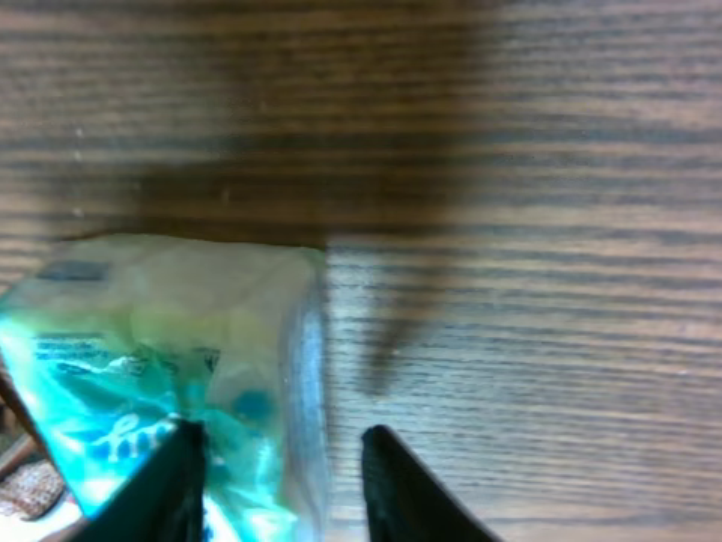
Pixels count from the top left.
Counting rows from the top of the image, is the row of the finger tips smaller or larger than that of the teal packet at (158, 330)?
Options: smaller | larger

larger

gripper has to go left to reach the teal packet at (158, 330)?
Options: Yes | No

Yes

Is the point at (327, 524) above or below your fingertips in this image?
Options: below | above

below

